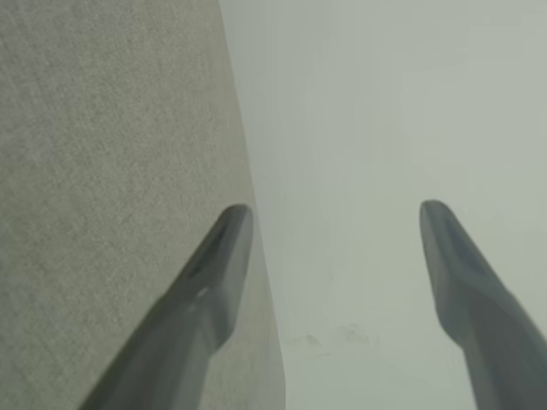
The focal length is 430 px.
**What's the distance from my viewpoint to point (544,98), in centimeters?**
54.3 cm

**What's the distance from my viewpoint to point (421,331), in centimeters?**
87.9 cm

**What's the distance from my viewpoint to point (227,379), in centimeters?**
38.1 cm

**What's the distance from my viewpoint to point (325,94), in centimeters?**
61.1 cm

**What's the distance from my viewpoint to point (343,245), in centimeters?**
77.5 cm

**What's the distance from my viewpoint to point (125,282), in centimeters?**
23.2 cm

